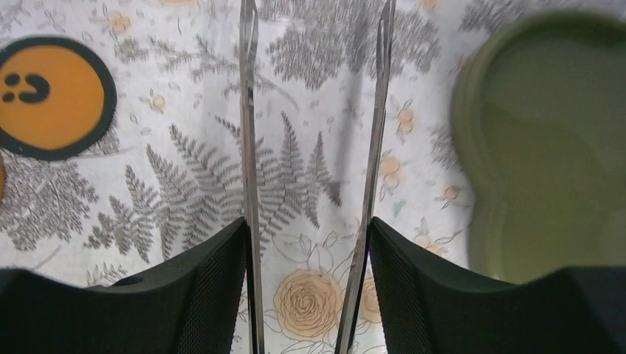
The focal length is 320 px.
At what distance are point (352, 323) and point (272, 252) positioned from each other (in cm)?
6.3

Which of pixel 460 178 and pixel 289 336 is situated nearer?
pixel 289 336

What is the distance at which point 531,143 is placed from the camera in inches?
8.10

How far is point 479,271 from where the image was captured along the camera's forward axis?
0.186 m

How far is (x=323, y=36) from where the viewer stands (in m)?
0.221

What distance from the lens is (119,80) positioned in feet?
0.686

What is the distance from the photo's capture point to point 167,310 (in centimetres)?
6.3

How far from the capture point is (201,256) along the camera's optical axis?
0.094 metres

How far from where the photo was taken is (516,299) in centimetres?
4.5

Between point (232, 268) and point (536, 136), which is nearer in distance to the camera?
point (232, 268)

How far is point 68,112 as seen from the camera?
0.202 m

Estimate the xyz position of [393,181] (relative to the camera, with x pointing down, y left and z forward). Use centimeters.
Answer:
(0.1, -5.0, 20.3)

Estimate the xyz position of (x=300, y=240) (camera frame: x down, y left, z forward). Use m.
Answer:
(0.036, 0.009, 0.193)

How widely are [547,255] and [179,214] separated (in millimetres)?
226

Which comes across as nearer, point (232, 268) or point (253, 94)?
point (232, 268)

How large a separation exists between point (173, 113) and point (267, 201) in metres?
0.086

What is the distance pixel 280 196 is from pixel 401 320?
11.9 cm
